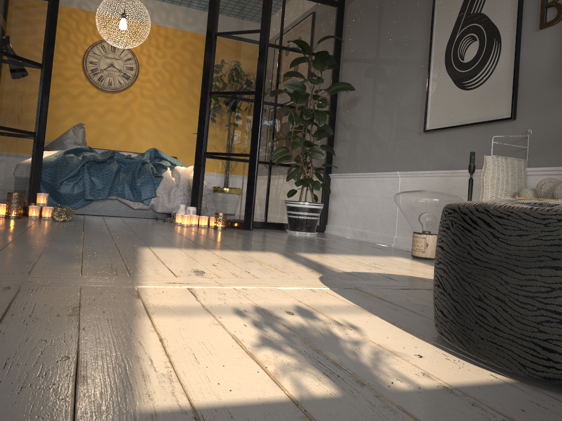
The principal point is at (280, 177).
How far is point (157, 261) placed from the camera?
81.8 inches

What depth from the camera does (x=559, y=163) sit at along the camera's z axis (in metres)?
2.57

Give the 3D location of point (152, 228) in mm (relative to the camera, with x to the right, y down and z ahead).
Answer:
(-982, 389, 3706)

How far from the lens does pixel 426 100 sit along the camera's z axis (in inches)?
141

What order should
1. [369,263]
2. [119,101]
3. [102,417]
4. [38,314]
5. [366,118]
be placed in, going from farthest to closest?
1. [119,101]
2. [366,118]
3. [369,263]
4. [38,314]
5. [102,417]

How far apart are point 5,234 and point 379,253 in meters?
2.20

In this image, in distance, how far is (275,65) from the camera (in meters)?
4.75

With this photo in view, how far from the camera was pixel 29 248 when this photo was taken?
83.6 inches

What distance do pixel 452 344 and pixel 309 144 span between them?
334cm

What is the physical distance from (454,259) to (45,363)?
2.74 ft

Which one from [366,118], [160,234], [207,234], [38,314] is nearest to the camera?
[38,314]

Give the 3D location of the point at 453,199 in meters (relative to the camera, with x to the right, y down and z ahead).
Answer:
(1.05, 0.14, 2.94)

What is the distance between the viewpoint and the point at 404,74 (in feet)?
12.9

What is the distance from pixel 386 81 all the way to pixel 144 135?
12.8 ft

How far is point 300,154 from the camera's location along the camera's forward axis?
14.0 ft

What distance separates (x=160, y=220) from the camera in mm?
4726

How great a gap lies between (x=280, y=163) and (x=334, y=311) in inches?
134

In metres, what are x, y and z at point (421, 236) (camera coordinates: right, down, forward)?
(0.89, 0.37, 3.05)

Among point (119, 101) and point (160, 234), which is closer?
point (160, 234)

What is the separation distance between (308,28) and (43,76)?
249cm

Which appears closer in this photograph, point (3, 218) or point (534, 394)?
point (534, 394)

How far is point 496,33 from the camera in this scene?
3.03 meters

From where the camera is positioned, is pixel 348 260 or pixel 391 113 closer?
pixel 348 260
